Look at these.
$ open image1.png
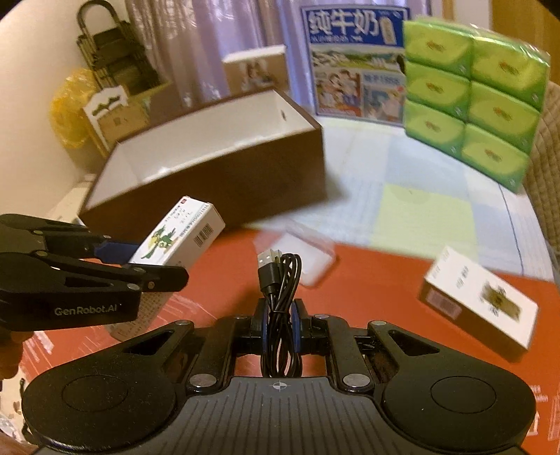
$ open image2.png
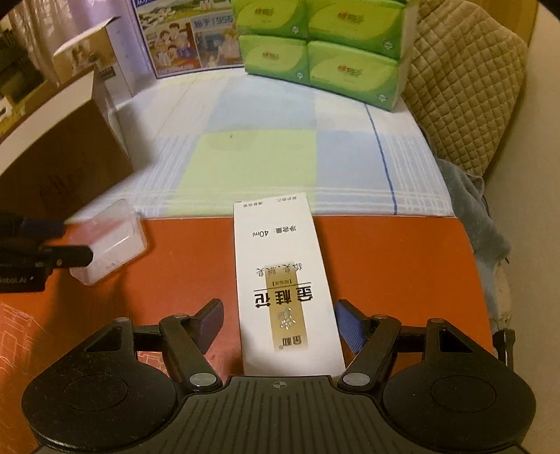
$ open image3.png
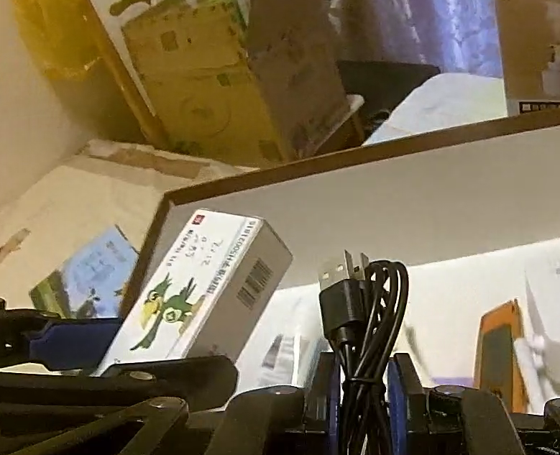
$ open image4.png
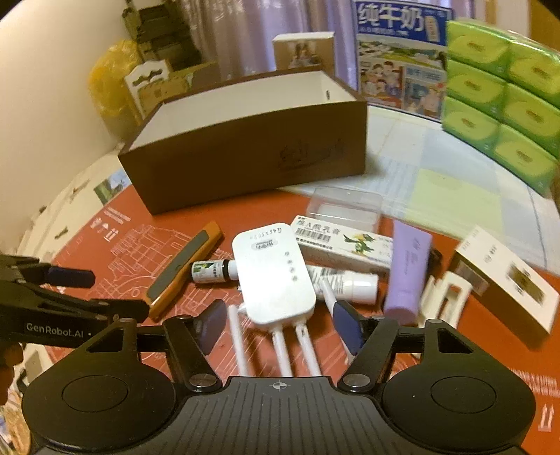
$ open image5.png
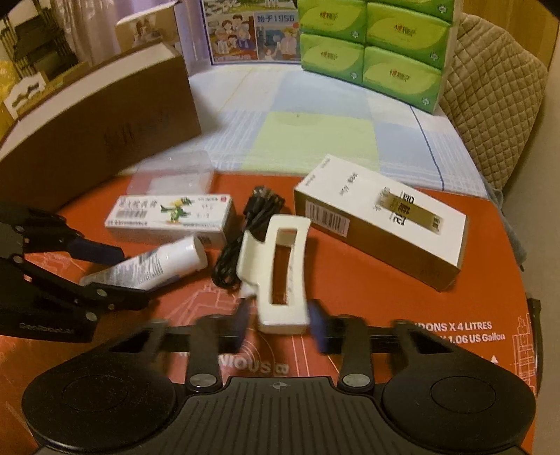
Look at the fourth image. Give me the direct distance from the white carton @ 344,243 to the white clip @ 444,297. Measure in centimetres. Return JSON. {"estimate_cm": 11.4}
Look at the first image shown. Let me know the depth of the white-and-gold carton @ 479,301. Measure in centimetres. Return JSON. {"estimate_cm": 19.6}
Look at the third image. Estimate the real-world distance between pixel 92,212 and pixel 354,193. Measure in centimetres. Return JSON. {"estimate_cm": 103.4}
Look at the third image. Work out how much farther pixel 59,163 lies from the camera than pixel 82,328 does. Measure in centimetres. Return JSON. {"estimate_cm": 136.8}
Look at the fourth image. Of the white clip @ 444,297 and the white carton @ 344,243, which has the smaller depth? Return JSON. {"estimate": "white clip"}
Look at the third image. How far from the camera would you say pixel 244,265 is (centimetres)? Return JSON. {"estimate_cm": 20.0}
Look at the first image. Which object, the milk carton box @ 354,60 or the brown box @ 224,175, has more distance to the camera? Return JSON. {"estimate": "milk carton box"}
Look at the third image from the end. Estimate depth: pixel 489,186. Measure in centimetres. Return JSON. {"estimate_cm": 34.3}
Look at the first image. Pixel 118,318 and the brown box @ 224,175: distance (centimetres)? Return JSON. {"estimate_cm": 22.4}
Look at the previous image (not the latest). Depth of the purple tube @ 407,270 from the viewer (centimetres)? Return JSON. {"estimate_cm": 20.0}
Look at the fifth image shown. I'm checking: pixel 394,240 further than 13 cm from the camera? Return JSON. {"estimate": true}
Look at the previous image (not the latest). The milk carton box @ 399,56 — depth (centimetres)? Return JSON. {"estimate_cm": 41.3}
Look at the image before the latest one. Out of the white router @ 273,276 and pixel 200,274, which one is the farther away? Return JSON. {"estimate": "pixel 200,274"}
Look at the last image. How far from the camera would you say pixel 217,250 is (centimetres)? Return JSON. {"estimate_cm": 21.8}
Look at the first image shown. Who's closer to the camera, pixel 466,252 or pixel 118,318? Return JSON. {"estimate": "pixel 118,318"}
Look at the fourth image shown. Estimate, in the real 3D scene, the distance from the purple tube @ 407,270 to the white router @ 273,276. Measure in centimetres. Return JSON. {"estimate_cm": 11.2}
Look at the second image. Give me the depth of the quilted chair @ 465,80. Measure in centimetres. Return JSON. {"estimate_cm": 39.2}
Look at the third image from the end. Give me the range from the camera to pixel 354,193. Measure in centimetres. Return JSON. {"estimate_cm": 35.8}
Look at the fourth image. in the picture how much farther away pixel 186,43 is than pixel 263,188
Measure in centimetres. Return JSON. {"estimate_cm": 109.5}
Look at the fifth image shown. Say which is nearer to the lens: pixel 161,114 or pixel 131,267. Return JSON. {"estimate": "pixel 131,267"}
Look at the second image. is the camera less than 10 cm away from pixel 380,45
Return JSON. {"estimate": false}
